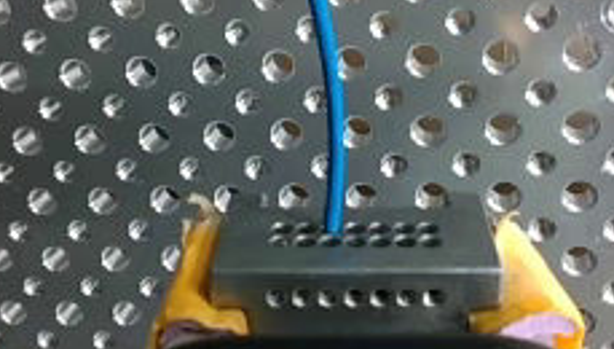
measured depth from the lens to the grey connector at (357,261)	115mm.
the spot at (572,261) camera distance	230mm.
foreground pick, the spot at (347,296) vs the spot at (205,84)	The spot at (347,296).
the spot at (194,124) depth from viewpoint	234mm.
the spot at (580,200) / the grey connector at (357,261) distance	127mm.
